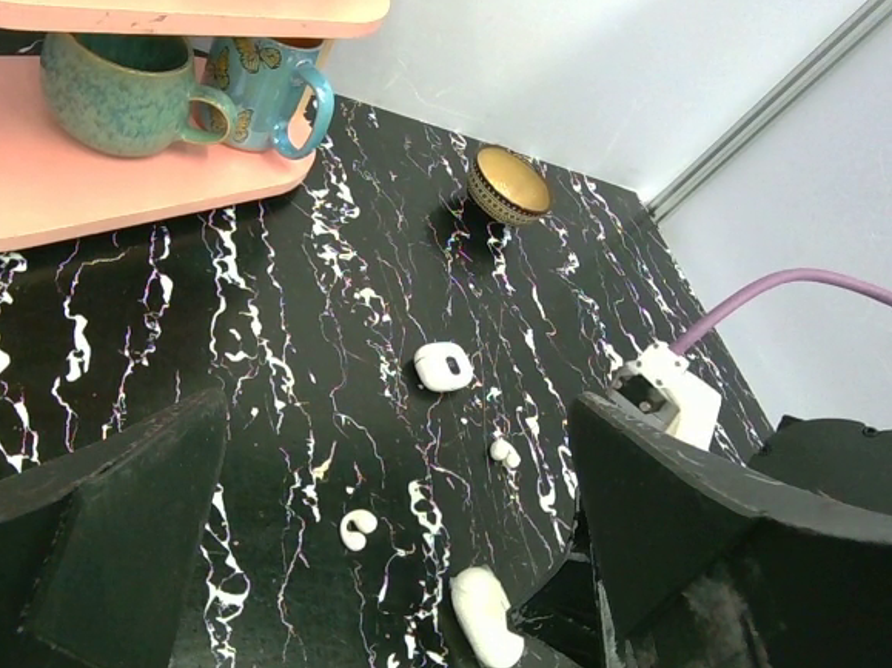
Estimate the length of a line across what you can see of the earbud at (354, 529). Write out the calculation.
Physical size: about 2.7 cm
Edge pixels: (345, 544), (367, 511)
Apparent size = sqrt((367 - 345)^2 + (544 - 511)^2) = 40 px
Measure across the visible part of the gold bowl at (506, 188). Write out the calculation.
Physical size: about 10.4 cm
Edge pixels: (476, 157), (538, 219)
Apparent size = sqrt((538 - 476)^2 + (219 - 157)^2) = 88 px
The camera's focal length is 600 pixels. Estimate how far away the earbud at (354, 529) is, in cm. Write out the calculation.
Distance = focal length * physical size / apparent size = 600 * 2.7 / 40 = 40.5 cm
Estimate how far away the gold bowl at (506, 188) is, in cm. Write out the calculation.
Distance = focal length * physical size / apparent size = 600 * 10.4 / 88 = 70.9 cm
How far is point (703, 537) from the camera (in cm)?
8.4
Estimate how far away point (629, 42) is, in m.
0.767
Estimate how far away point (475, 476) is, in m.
0.504
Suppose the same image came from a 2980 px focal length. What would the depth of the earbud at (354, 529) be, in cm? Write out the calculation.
Distance = focal length * physical size / apparent size = 2980 * 2.7 / 40 = 201.2 cm
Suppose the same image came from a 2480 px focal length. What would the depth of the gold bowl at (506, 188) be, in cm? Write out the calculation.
Distance = focal length * physical size / apparent size = 2480 * 10.4 / 88 = 293.1 cm
